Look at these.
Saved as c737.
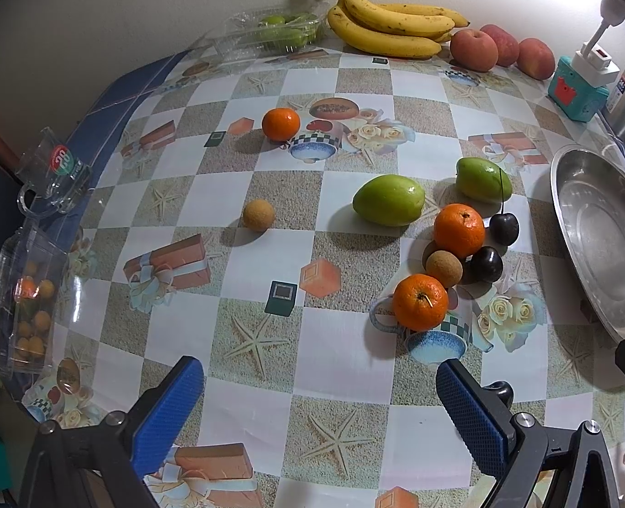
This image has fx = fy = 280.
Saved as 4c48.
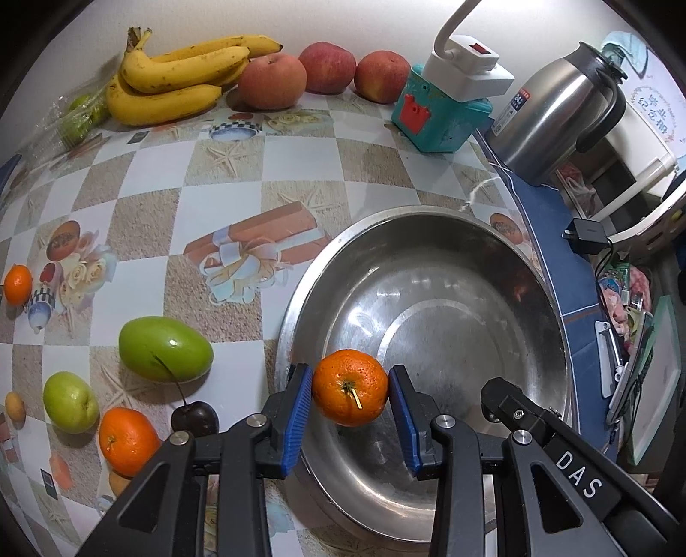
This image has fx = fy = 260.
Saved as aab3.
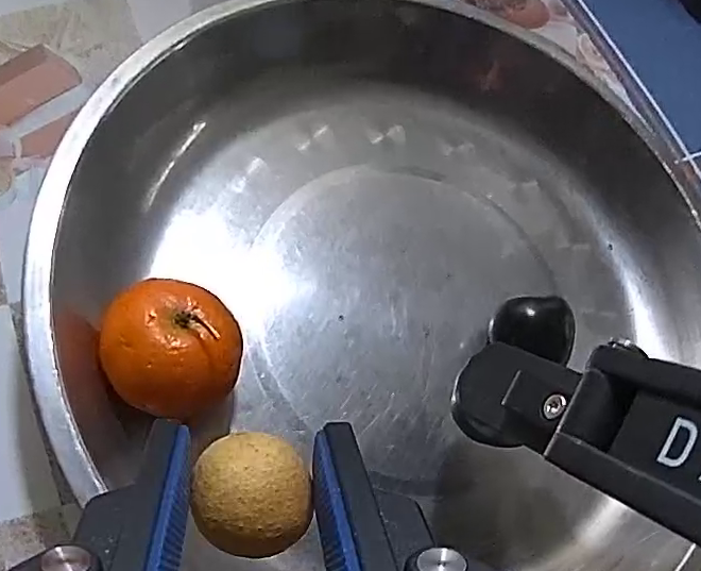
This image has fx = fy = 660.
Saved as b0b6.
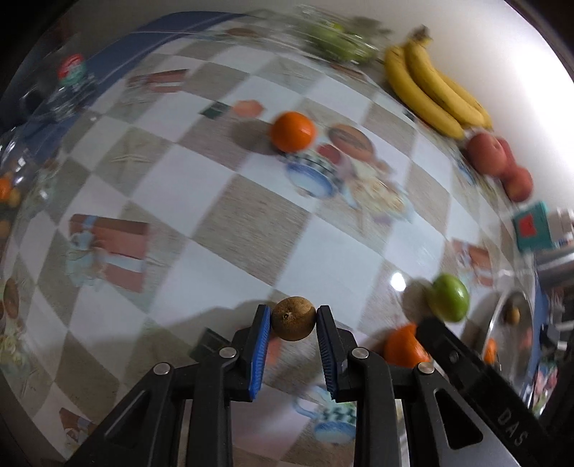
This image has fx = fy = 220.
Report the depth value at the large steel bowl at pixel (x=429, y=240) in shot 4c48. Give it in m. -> 0.181 m
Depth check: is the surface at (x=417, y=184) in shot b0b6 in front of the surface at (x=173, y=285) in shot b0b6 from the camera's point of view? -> No
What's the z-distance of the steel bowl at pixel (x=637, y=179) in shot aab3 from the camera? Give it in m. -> 0.233 m
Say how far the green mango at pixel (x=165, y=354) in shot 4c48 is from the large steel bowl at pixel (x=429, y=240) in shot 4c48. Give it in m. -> 0.180 m
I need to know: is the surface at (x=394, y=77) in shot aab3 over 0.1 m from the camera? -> Yes
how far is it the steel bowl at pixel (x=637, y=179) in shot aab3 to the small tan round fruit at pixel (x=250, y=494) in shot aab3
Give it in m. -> 0.197 m
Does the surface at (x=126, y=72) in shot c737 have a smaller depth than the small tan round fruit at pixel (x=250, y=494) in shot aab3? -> No
